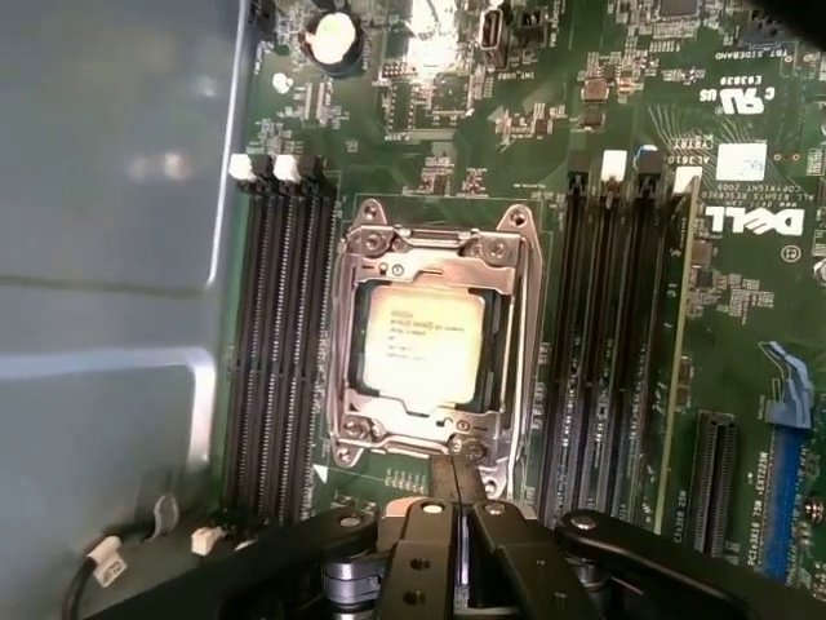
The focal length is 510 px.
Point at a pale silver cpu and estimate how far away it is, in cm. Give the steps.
Pixel: (434, 348)
Edge pixels: (331, 339), (536, 352)
Span in pixels = sqrt((536 - 331)^2 + (352 - 339)^2) = 205 px
Physical span ≈ 7.5 cm
Distance = focal length * physical span / span in pixels = 510 * 7.5 / 205 = 18.7 cm
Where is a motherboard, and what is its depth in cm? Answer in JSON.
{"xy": [532, 244], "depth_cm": 17.4}
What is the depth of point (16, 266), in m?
0.14
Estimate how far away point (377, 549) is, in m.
0.11
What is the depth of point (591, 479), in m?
0.17
